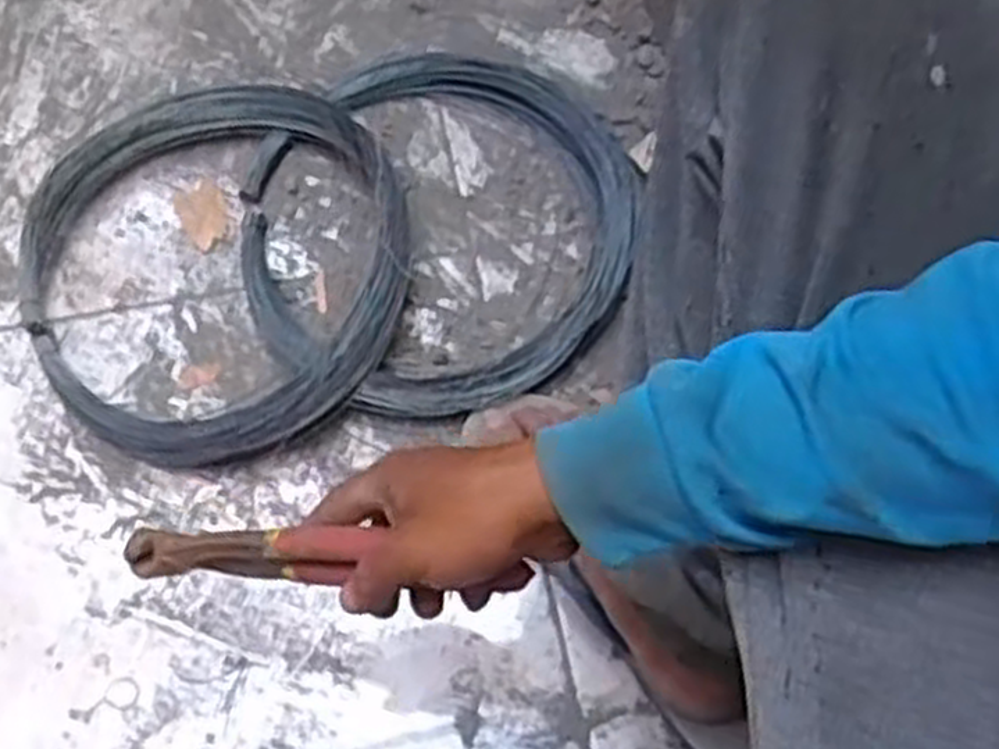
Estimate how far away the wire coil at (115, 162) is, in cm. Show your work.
Opposite edges: (20, 275), (408, 275)
Actual size: about 28.6 cm
Size in the image = 408 - 20 = 388 px
Focal length: about 1120 px
Depth = focal length * actual size / size in the image = 1120 * 28.6 / 388 = 82.6 cm
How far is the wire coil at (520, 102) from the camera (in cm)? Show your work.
Opposite edges: (242, 234), (638, 234)
Actual size: about 30.1 cm
Size in the image = 638 - 242 = 396 px
Depth = focal length * actual size / size in the image = 1120 * 30.1 / 396 = 85.1 cm
